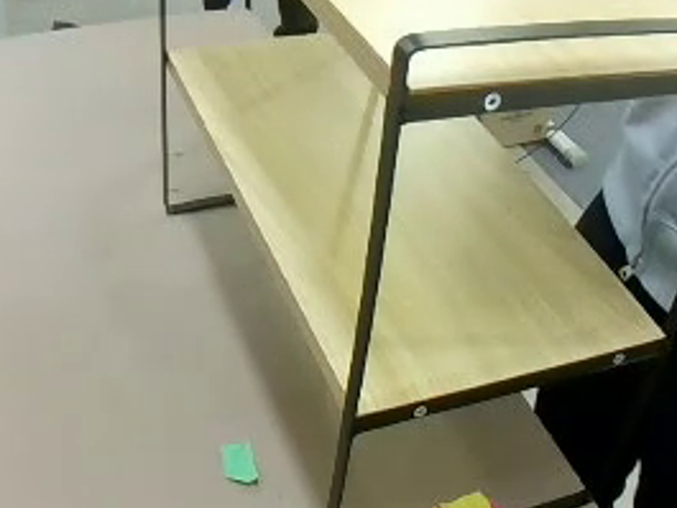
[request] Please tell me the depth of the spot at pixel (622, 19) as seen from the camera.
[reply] Around 377 mm
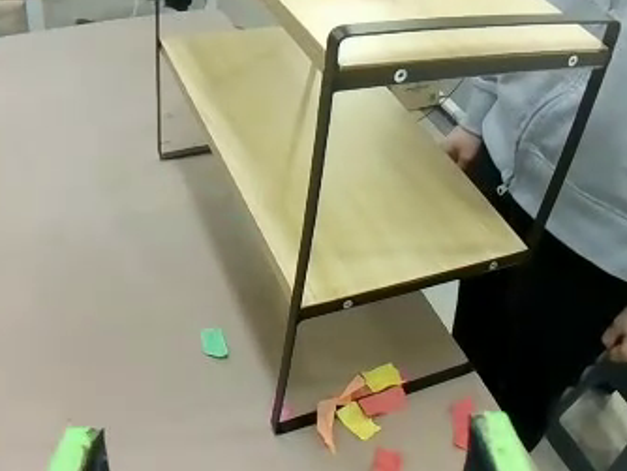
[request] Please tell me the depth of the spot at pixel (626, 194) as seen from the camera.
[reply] Around 616 mm
